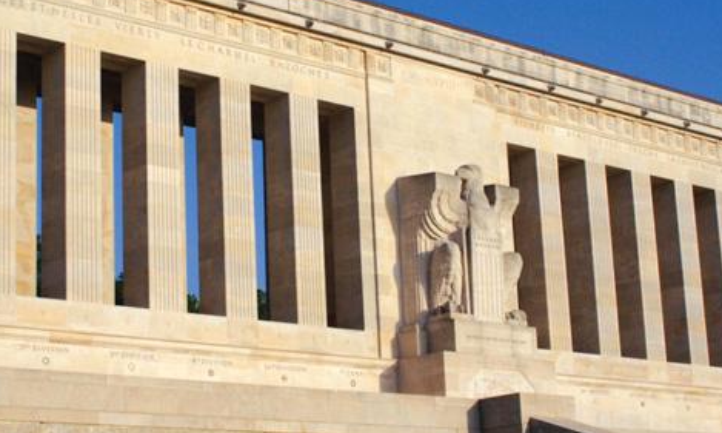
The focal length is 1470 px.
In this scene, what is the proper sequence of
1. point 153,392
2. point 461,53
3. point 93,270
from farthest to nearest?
point 461,53, point 93,270, point 153,392

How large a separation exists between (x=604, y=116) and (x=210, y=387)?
23352 millimetres

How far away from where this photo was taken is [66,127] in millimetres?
33802

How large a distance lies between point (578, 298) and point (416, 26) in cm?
1014

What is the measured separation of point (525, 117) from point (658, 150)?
6.33 metres

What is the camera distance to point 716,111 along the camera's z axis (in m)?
51.0

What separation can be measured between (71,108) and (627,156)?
2026cm

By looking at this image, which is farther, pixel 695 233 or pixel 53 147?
pixel 695 233

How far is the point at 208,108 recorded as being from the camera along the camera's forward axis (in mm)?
37271

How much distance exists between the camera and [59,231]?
33532 mm

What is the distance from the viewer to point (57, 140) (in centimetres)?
3402

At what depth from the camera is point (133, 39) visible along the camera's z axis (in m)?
35.4

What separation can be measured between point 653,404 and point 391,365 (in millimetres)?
10512

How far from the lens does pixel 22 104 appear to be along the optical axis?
3757 centimetres

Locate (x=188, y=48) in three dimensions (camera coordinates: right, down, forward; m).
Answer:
(-4.28, -4.17, 36.50)

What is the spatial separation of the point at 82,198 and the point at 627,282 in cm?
2017

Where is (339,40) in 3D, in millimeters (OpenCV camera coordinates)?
(-582, -4736, 39691)

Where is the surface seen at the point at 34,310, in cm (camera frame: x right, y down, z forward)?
(-707, 203, 3174)

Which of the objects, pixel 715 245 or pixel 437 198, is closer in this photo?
pixel 437 198

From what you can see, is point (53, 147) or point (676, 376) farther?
point (676, 376)

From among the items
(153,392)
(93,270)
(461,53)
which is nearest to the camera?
(153,392)

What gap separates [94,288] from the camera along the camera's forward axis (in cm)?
3322

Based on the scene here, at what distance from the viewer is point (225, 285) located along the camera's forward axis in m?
35.6
